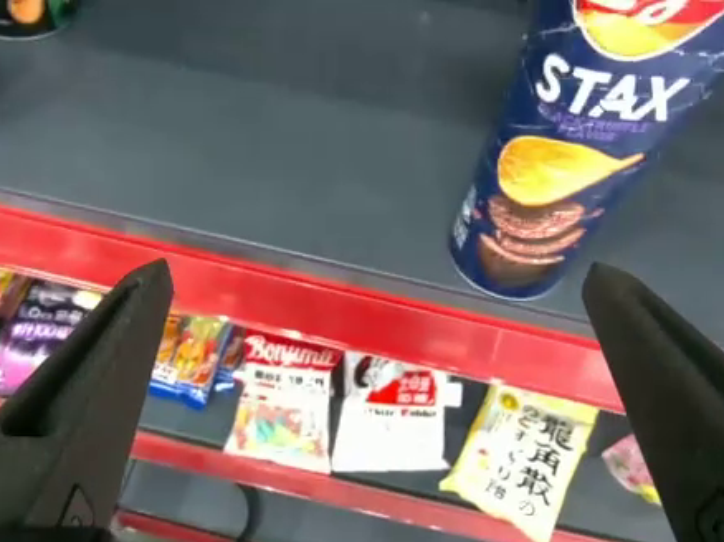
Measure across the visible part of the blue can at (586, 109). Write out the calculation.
Real size ≈ 5.8 cm
Opposite edges: (523, 57), (645, 158)
Size in the image = √((645 - 523)² + (158 - 57)²) = 158 px
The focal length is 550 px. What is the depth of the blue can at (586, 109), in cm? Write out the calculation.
Depth = focal length · real size / size in the image = 550 · 5.8 / 158 = 20.2 cm
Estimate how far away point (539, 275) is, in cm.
26.2
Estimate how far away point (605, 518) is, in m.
0.646
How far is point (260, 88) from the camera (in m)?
0.367
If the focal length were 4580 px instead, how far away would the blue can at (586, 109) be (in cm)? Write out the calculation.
Depth = focal length · real size / size in the image = 4580 · 5.8 / 158 = 168.1 cm
